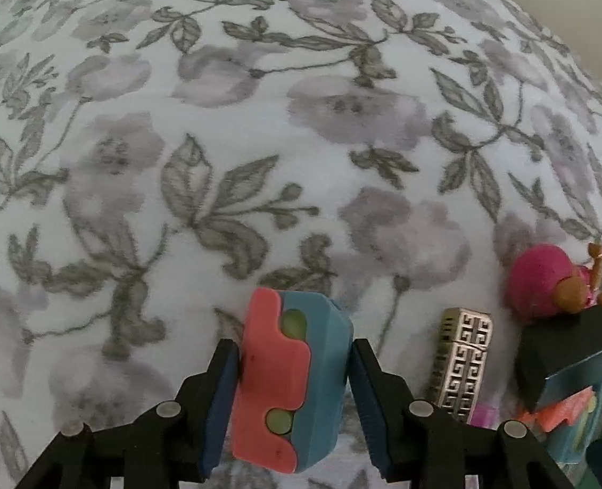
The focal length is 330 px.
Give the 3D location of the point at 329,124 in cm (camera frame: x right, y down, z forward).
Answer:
(1.5, -6.2, 15.9)

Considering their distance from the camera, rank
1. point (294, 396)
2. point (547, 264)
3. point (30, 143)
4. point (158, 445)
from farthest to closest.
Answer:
point (30, 143), point (547, 264), point (294, 396), point (158, 445)

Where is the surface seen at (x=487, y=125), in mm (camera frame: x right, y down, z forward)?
(116, -75, 170)

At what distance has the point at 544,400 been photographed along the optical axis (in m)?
0.108

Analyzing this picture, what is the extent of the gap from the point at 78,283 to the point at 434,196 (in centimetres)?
18.1

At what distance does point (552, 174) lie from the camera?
0.548 feet

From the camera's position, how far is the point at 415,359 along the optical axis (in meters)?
0.135

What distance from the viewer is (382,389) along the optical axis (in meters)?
0.082

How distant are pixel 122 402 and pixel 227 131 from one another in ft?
0.457

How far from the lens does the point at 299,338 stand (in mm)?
104

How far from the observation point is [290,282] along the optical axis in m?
0.139

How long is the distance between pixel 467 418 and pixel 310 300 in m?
0.091

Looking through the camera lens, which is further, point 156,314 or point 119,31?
point 119,31

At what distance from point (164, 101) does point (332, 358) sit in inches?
6.12

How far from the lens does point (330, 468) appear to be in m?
0.121

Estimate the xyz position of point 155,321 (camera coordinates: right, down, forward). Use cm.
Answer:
(-6.4, 3.3, 13.0)

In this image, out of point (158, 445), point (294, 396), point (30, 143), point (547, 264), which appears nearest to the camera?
point (158, 445)

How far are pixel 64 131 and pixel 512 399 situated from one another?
296 mm

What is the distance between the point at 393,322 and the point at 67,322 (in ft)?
0.506

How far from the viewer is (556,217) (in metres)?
0.159

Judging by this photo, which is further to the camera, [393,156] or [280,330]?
[393,156]

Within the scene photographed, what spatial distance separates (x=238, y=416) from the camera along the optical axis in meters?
0.101
